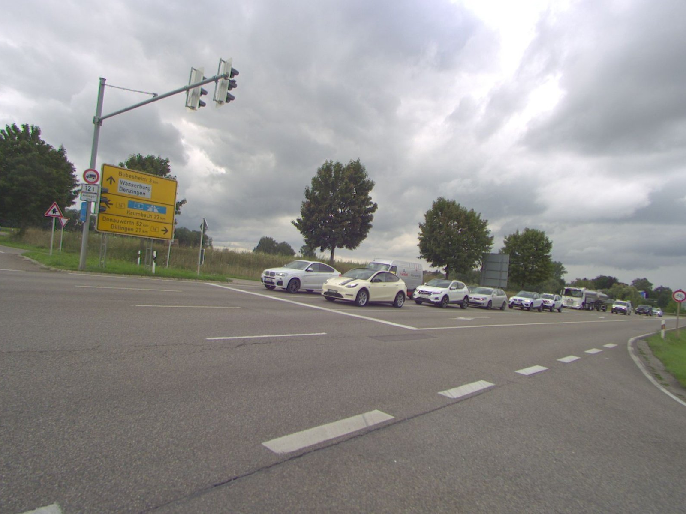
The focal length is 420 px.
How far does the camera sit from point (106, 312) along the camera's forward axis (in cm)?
824

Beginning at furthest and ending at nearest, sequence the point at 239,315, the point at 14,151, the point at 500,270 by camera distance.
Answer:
1. the point at 500,270
2. the point at 14,151
3. the point at 239,315

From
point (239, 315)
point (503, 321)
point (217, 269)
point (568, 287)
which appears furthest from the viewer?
point (568, 287)

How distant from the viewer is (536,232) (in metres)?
63.6

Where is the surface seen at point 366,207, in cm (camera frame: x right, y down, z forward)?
(213, -426, 3867)

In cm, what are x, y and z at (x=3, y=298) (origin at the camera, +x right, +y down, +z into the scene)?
(-677, 79, 826)

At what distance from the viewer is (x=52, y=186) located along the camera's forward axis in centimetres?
4074

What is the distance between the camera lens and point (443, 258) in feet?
161

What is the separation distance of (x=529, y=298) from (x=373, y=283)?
21.4 meters

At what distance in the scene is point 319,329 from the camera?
386 inches

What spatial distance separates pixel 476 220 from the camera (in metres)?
50.1

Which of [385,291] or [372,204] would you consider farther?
[372,204]

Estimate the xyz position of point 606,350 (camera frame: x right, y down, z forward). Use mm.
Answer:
(8142, 2800, 13219)

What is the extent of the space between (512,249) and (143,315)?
6277 centimetres

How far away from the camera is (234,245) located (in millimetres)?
38076

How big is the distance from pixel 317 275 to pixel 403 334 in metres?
10.8

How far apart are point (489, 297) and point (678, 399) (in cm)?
2112

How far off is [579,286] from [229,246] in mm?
48145

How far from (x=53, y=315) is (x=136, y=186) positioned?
1300 centimetres

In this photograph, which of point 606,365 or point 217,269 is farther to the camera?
point 217,269

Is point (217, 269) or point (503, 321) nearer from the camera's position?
point (503, 321)

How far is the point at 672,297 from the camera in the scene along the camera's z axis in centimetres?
2229

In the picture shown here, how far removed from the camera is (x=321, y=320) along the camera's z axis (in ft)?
37.3
